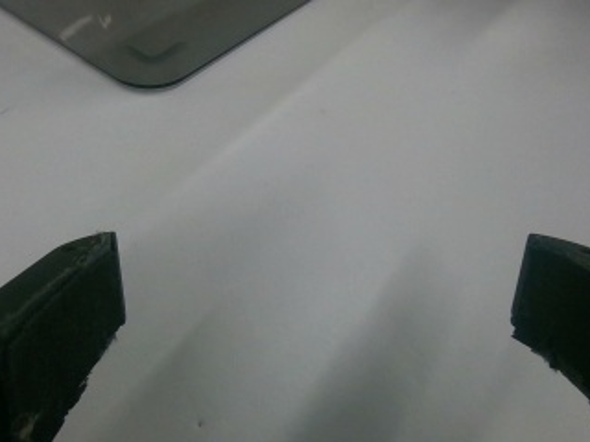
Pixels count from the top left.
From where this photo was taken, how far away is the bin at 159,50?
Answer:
18.6 centimetres
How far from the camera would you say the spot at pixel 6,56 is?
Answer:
17.2 centimetres
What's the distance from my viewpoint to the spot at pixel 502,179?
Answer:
17.1 centimetres
